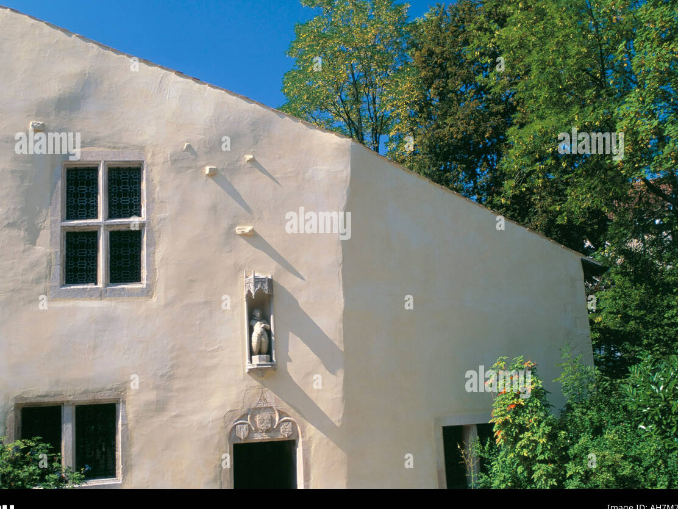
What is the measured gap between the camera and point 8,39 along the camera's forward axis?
10707 mm

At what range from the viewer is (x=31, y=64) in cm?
1067

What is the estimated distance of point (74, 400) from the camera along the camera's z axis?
388 inches

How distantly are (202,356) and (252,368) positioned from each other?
797 millimetres

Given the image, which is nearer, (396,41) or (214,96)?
(214,96)

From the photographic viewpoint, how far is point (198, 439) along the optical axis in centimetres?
1010

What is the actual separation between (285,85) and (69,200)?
17.3m

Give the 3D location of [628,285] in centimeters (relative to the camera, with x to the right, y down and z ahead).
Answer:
(652, 69, 1526)

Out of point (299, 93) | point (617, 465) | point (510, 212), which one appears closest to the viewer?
point (617, 465)

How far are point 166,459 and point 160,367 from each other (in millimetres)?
1366

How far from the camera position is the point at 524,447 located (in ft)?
34.5

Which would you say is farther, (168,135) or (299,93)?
(299,93)

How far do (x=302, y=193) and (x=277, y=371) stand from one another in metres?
3.00

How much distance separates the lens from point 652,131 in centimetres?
1340

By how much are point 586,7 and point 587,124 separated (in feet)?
10.6

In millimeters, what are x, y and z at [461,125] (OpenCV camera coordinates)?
(4034, -4242, 22075)

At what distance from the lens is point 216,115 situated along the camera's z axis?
36.6 ft

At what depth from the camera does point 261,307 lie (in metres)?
10.8

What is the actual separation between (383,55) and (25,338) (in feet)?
65.6

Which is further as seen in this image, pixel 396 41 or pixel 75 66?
pixel 396 41

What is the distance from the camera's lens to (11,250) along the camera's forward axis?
33.1 ft

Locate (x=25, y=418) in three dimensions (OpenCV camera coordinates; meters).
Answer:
(-4.68, 2.46, 9.85)

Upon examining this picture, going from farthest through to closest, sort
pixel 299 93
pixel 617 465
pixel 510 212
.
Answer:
1. pixel 299 93
2. pixel 510 212
3. pixel 617 465
